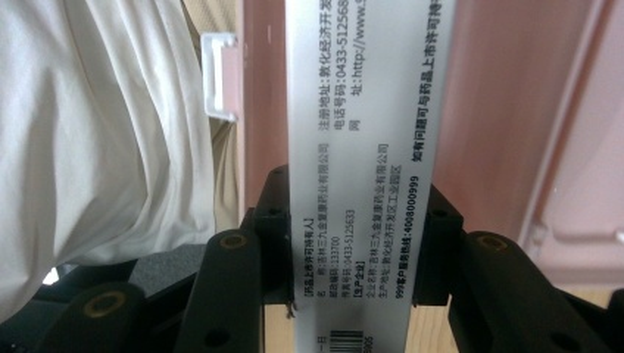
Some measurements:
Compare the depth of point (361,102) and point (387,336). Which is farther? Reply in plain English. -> I think point (387,336).
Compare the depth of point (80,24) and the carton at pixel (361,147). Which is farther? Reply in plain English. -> I think point (80,24).
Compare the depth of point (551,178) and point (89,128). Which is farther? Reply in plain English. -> I think point (89,128).
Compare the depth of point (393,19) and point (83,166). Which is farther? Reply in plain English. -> I think point (83,166).
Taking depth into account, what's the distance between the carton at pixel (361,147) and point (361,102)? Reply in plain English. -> Straight line: 0.4 inches.
